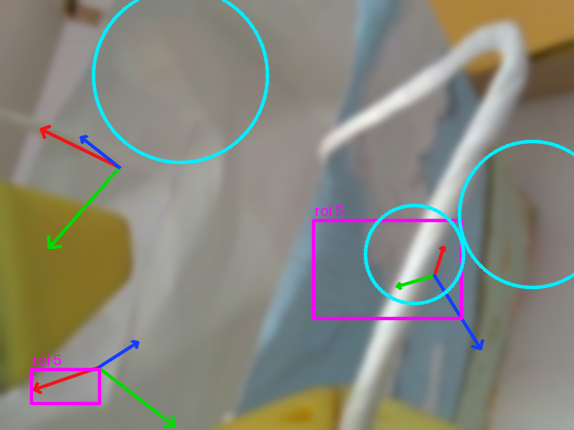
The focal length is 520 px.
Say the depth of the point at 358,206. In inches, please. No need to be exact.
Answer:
5 inches.
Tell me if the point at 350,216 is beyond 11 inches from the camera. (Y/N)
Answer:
N.
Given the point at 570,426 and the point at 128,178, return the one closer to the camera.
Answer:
The point at 128,178.
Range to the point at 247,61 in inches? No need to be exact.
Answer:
11 inches.
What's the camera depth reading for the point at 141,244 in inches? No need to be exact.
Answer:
10 inches.
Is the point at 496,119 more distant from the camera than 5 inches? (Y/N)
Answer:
N.
